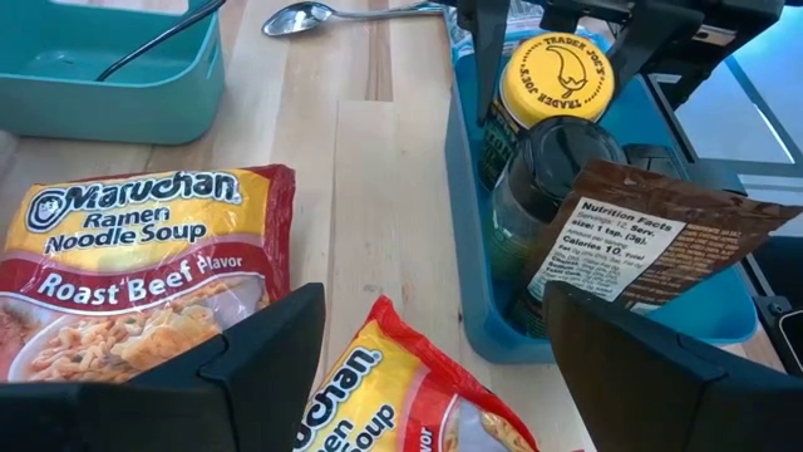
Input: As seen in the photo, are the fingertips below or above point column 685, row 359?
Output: Above.
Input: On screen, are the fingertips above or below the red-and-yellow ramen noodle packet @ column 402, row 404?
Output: Above.
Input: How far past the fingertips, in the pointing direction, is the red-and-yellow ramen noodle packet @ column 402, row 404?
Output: 0.04 m.
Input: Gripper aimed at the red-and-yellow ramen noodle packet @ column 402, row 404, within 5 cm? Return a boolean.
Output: False
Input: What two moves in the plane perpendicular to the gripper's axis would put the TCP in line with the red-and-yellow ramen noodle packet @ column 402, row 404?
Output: 0.01 m left, 0.07 m down.
